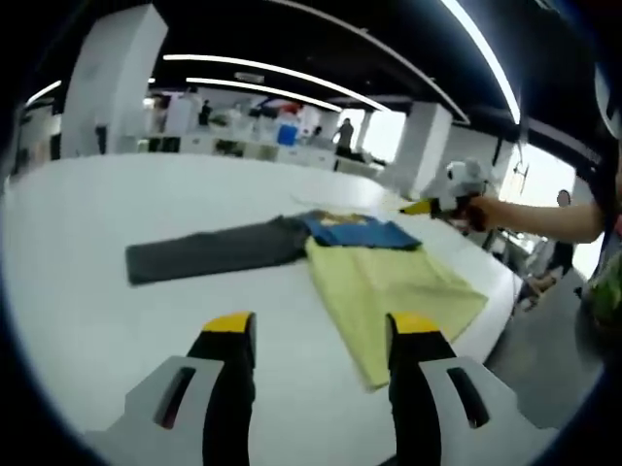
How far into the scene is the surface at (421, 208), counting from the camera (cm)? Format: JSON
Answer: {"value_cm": 35.6}
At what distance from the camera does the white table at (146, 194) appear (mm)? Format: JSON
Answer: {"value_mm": 399}
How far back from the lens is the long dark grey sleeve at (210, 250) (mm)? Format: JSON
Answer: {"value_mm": 297}
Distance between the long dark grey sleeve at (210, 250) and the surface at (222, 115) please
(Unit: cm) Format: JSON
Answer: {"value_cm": 616.7}
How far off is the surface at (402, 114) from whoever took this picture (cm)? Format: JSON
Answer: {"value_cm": 475.3}
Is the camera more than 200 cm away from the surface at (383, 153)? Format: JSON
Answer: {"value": true}
